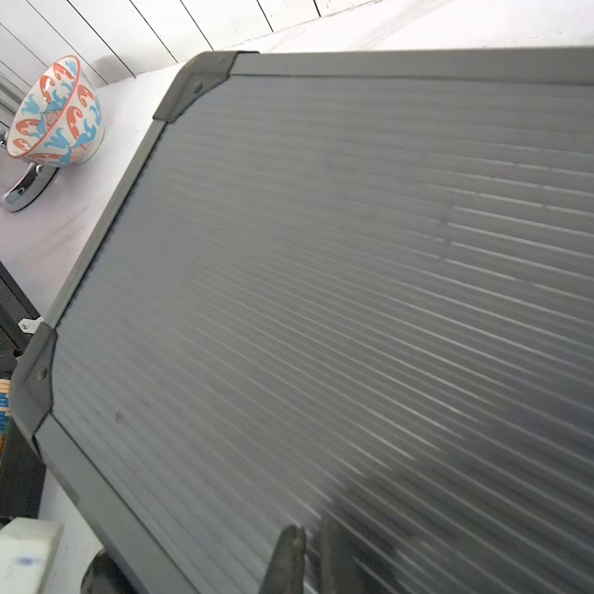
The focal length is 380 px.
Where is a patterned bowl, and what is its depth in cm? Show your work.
Pixel: (57, 132)
Opposite edges: (38, 162), (86, 80)
Span in the image = √((86 − 38)² + (162 − 80)²) = 95 px
True span ≈ 10.2 cm
Distance from the camera = focal length × true span / span in the image = 380 × 10.2 / 95 = 40.8 cm
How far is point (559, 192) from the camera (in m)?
0.103
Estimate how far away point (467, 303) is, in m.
0.106
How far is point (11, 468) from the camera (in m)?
0.287
